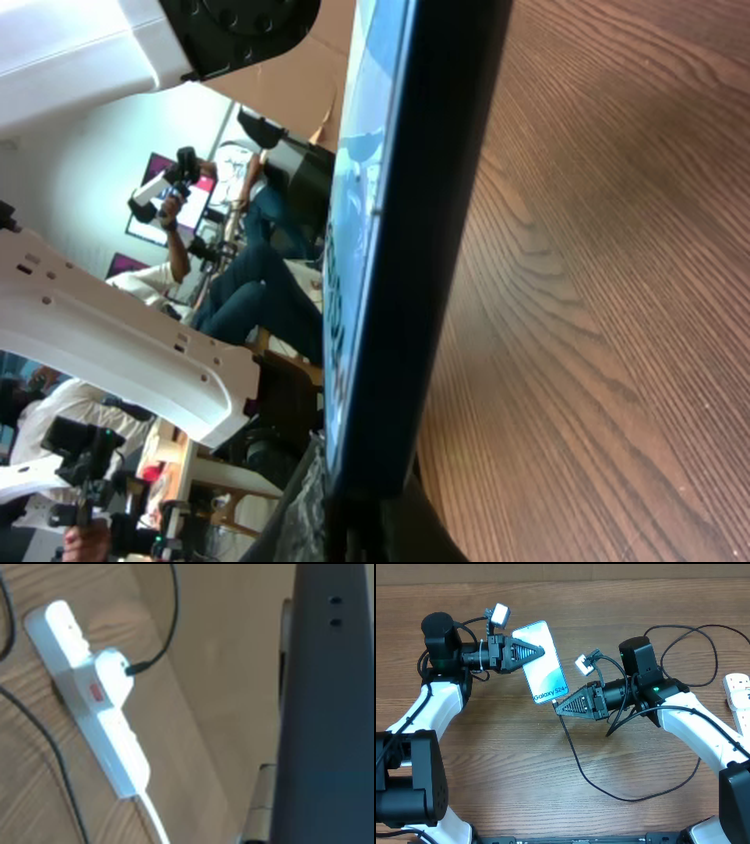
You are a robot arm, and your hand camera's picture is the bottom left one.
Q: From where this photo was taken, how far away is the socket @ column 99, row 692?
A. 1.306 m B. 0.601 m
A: B.
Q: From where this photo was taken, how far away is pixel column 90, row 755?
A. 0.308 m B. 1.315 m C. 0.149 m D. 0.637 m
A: D.
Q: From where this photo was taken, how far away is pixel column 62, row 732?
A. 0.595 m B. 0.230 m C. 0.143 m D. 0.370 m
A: A.
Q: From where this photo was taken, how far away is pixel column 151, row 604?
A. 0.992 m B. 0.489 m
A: A.
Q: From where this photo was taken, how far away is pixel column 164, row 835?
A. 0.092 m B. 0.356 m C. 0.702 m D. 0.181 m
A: C.
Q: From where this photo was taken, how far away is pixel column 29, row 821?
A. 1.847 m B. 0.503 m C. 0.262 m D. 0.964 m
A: B.
